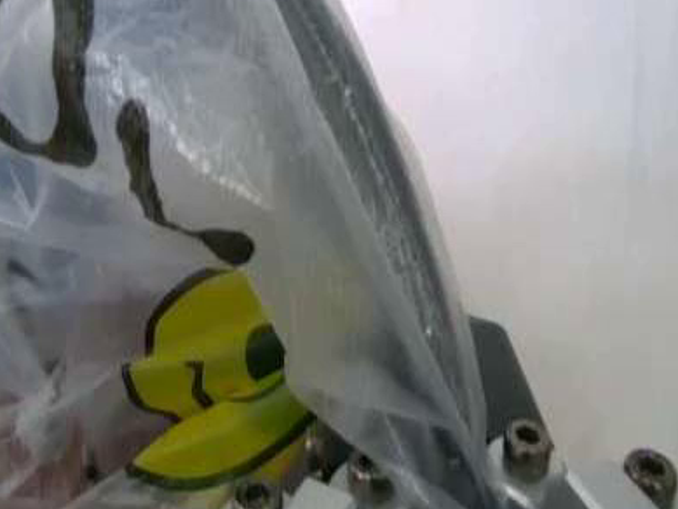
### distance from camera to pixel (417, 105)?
About 428mm.

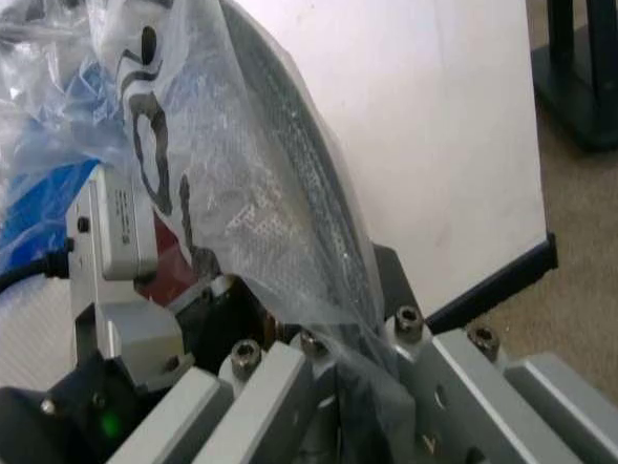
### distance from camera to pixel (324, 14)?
About 423mm.

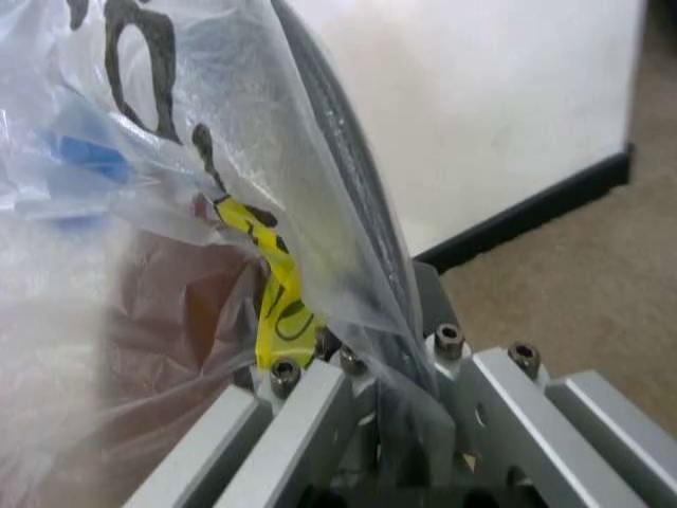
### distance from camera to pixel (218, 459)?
About 65mm.

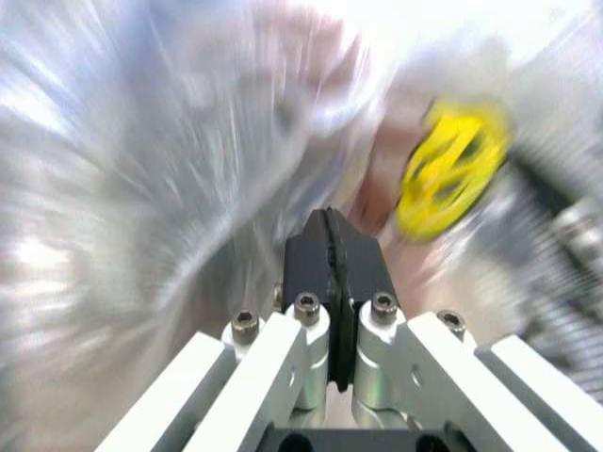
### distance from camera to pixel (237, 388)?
About 63mm.

